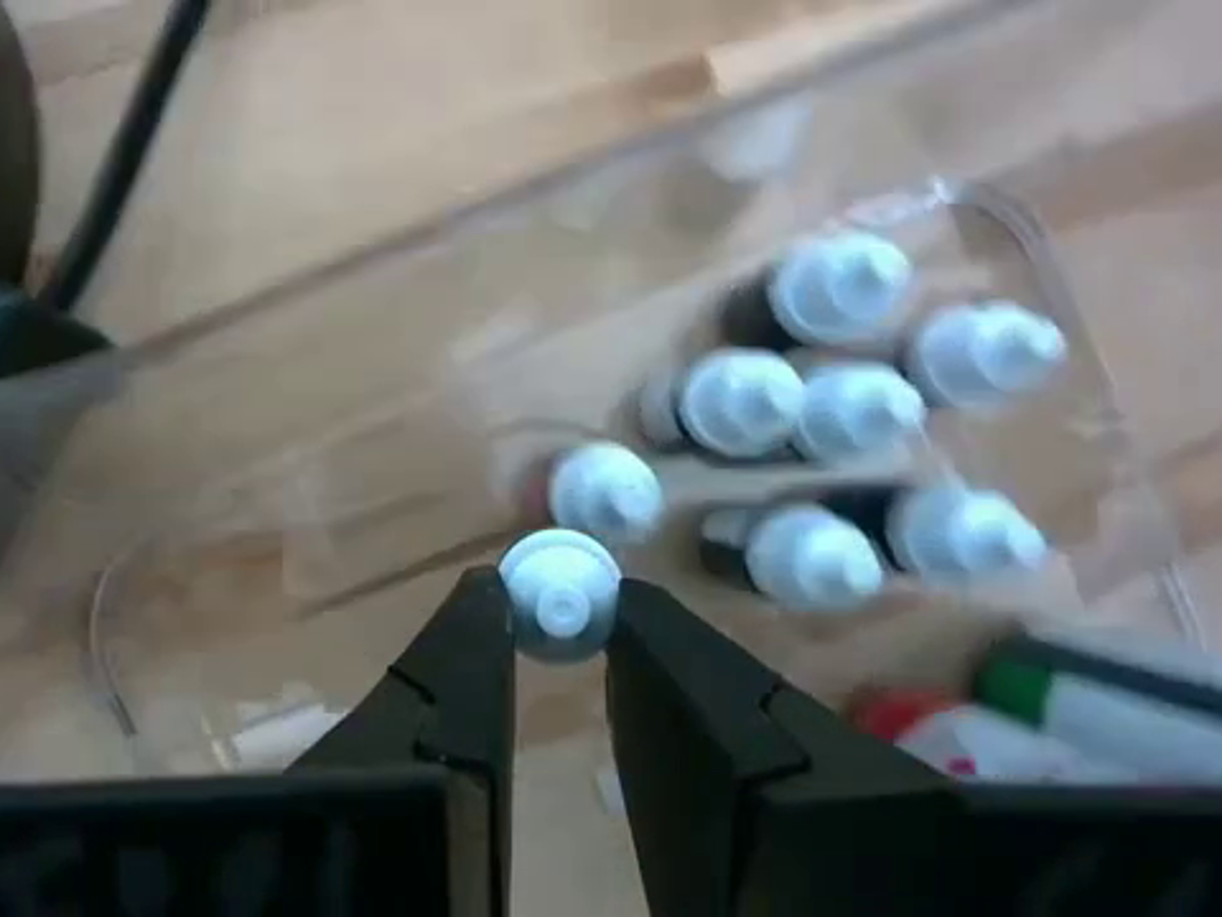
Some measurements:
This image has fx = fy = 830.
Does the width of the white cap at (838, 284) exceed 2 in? no
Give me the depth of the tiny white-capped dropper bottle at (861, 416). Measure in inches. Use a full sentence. In this image, the depth of the tiny white-capped dropper bottle at (861, 416) is roughly 5.4 in.
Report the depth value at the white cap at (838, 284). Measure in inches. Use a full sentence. Along the camera's viewing axis, the white cap at (838, 284) is 5.6 in out.
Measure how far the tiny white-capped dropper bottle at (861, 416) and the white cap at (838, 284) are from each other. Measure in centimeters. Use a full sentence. The straight-line distance between the tiny white-capped dropper bottle at (861, 416) and the white cap at (838, 284) is 2.4 cm.
